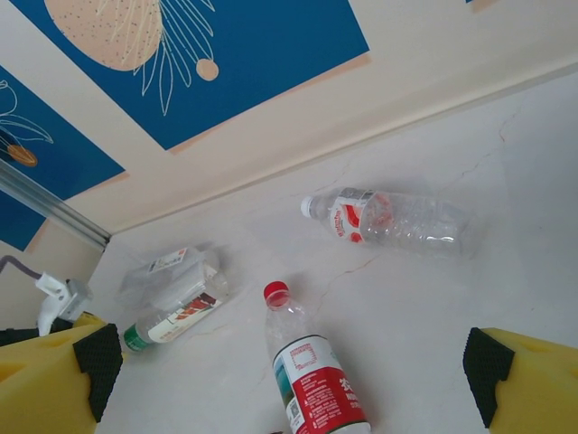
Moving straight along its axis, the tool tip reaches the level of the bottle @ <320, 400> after 5.2 inches.
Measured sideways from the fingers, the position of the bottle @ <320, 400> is 1.0 inches to the right.
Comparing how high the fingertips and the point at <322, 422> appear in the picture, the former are higher.
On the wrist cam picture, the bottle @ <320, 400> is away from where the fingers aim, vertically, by 8.1 inches down.
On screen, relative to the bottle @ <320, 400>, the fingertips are higher.
